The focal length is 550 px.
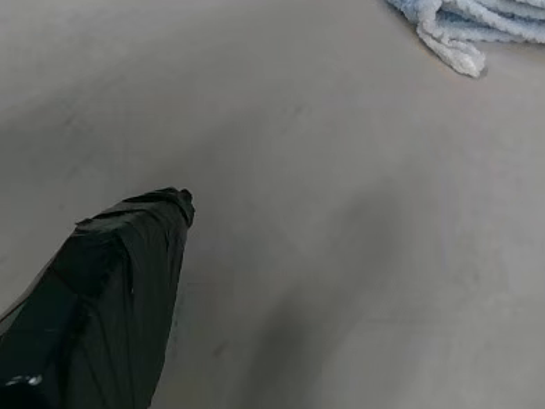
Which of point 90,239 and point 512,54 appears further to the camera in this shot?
point 512,54

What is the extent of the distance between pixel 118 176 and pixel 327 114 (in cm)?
7.2

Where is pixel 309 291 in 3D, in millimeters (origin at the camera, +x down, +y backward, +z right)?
(23, -147, 10)

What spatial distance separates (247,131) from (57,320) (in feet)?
0.409

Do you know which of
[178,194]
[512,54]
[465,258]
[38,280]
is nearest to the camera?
[38,280]

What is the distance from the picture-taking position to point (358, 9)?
0.749 ft

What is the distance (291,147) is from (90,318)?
4.74 inches

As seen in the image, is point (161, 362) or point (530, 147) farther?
point (530, 147)

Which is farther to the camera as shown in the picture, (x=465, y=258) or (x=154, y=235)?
(x=465, y=258)

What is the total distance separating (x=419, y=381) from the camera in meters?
0.134

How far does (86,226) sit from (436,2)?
182mm

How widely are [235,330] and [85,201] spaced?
59mm

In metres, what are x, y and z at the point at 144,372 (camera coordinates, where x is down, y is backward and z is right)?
(0.023, -0.080, -0.018)

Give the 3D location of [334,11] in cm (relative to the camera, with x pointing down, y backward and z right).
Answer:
(-8.1, -22.6, 2.6)

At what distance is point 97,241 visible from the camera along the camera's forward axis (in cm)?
7.6

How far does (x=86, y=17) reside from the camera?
0.212 m

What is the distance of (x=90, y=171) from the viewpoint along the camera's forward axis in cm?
16.8

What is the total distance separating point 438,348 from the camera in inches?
5.47

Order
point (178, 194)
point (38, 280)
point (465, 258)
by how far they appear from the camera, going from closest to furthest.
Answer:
point (38, 280) → point (178, 194) → point (465, 258)

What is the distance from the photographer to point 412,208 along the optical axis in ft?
0.546

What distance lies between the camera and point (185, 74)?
0.644 ft

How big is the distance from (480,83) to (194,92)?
0.108 meters

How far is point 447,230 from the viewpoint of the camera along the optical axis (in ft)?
0.531
